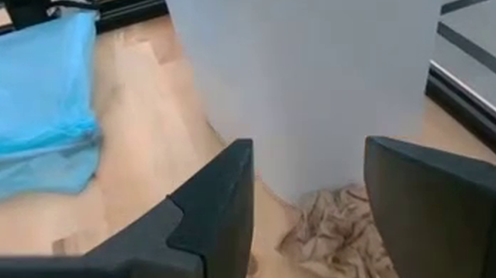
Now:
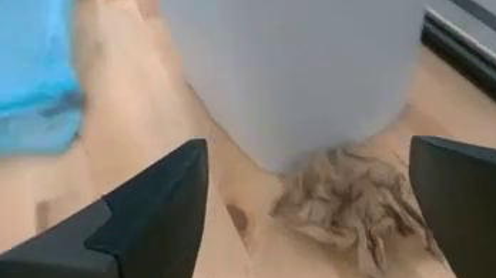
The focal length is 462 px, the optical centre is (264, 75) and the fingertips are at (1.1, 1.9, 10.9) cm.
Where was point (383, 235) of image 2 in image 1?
[381, 273]
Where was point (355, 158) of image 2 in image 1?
[358, 199]
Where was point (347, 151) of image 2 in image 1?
[351, 192]
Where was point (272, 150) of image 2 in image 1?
[287, 184]
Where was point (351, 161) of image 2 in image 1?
[354, 201]
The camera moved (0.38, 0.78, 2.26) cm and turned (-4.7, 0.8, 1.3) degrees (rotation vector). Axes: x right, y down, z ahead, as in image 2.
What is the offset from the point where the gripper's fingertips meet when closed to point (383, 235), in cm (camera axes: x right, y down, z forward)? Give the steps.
Match in image 1: (381, 273)
Lens distortion: small
Corrected for the turn = (381, 273) rotated by (4.7, -0.8, -1.3) degrees = (375, 226)
Disparity in y = 226 - 235 = -9 px, too small to triangulate
Depth ~ 29.7 cm
Right of the camera = (x - centre x) * depth / focal length = (383 - 264) * 29.7 / 462 = 7.6 cm
Down from the camera = (y - centre y) * depth / focal length = (235 - 75) * 29.7 / 462 = 10.3 cm
Offset = (right, down, depth) - fingertips = (7.6, 10.3, 29.7) - (1.1, 1.9, 10.9) = (6.5, 8.4, 18.8) cm
Between the fingers? no
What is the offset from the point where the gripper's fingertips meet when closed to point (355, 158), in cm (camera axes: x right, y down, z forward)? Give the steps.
Match in image 1: (358, 199)
Lens distortion: small
Corrected for the turn = (358, 199) rotated by (4.7, -0.8, -1.3) degrees = (352, 157)
Disparity in x = 352 - 355 = -3 px, too small to triangulate
Depth ~ 33.5 cm
Right of the camera = (x - centre x) * depth / focal length = (355 - 264) * 33.5 / 462 = 6.6 cm
Down from the camera = (y - centre y) * depth / focal length = (158 - 75) * 33.5 / 462 = 6.0 cm
Offset = (right, down, depth) - fingertips = (6.6, 6.0, 33.5) - (1.1, 1.9, 10.9) = (5.5, 4.1, 22.6) cm
Between the fingers? no
